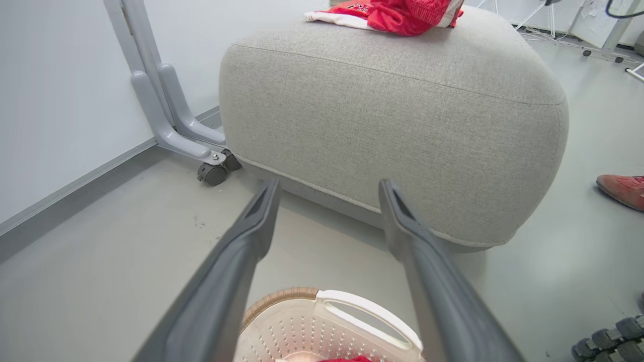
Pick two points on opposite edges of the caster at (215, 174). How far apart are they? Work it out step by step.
Physical span ≈ 6.5 cm
Edge pixels: (197, 173), (226, 176)
Span in pixels = √((226 − 197)² + (176 − 173)²) = 29 px
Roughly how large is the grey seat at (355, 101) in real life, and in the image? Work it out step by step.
Physical span ≈ 50.8 cm
Edge pixels: (220, 72), (564, 147)
Span in pixels = √((564 − 220)² + (147 − 72)²) = 352 px
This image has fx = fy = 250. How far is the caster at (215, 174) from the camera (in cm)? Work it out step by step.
Distance = focal length × physical span / span in pixels = 250 × 6.5 / 29 = 56.0 cm
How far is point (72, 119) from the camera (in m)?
0.44
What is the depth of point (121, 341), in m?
0.34
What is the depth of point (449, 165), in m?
0.31
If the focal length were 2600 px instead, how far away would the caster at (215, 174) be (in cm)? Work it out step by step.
Distance = focal length × physical span / span in pixels = 2600 × 6.5 / 29 = 582.8 cm
